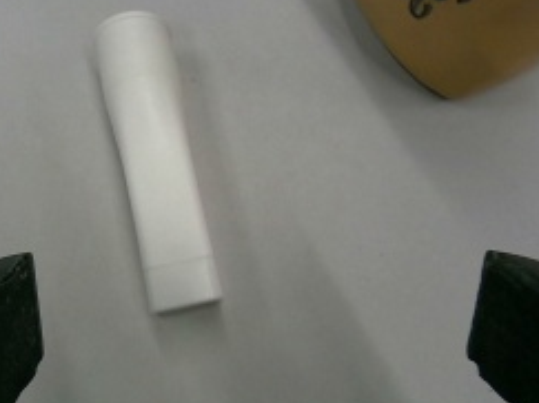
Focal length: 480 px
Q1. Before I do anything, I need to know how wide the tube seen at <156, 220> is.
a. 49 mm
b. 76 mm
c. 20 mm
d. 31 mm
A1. c.

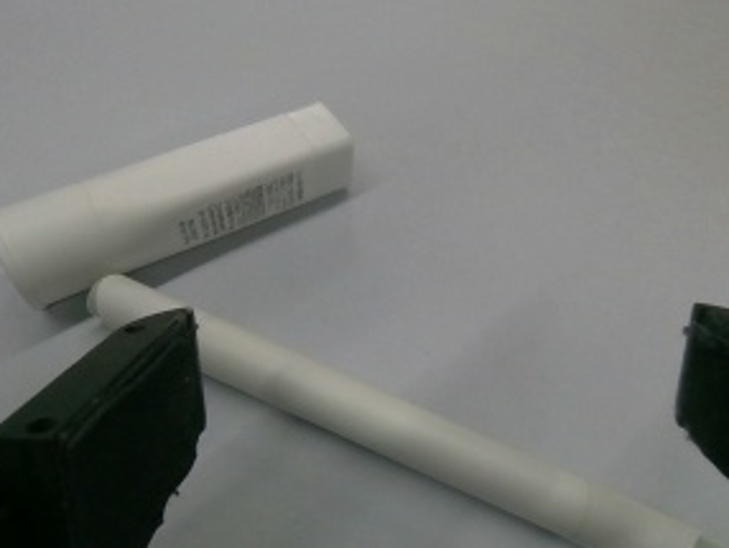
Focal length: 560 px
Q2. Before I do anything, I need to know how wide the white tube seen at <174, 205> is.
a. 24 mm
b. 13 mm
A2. a.

